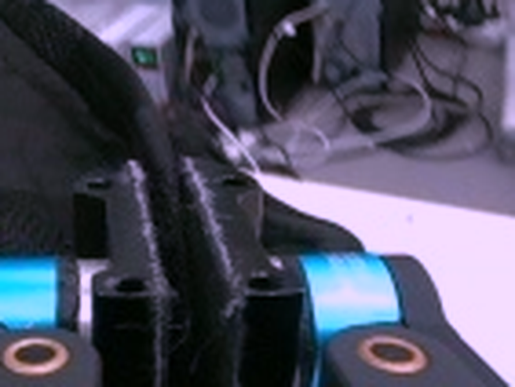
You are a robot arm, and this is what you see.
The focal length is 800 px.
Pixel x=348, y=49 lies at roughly 1.69 metres from the camera.
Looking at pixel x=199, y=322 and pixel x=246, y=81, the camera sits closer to pixel x=199, y=322.
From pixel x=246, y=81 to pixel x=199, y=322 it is 1.52 metres.
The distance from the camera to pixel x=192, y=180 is 0.11 metres.
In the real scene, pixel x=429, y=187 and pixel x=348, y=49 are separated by 0.37 metres, point to point.
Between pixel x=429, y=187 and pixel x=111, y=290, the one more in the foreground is pixel x=111, y=290.
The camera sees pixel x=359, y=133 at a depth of 1.62 metres.
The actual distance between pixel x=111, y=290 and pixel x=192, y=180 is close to 0.03 metres.
